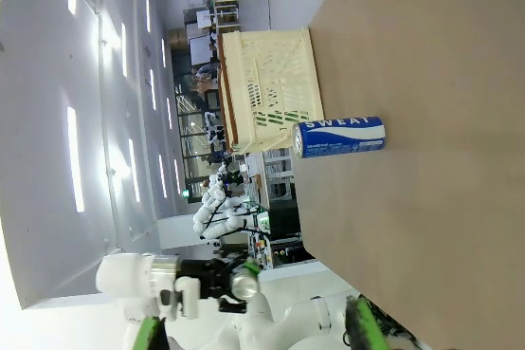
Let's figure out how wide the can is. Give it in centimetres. 4.8
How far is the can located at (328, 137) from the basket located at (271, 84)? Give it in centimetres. 30.1
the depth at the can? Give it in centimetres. 45.7
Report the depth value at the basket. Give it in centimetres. 69.2
